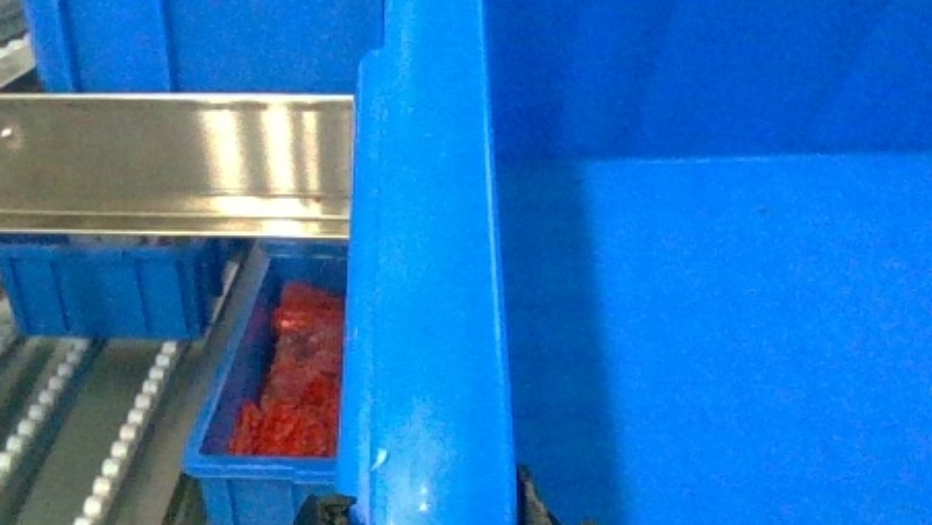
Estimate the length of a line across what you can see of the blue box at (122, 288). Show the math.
Physical span ~ 32.0 cm
Endpoints: (6, 285), (212, 291)
Span in pixels = sqrt((212 - 6)**2 + (291 - 285)**2) = 206 px
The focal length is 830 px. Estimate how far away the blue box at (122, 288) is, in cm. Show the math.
Distance = focal length * physical span / span in pixels = 830 * 32.0 / 206 = 128.9 cm
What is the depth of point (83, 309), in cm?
131.7
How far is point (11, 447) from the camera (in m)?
1.119
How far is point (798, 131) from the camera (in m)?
0.294
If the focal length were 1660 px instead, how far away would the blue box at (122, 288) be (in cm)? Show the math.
Distance = focal length * physical span / span in pixels = 1660 * 32.0 / 206 = 257.9 cm
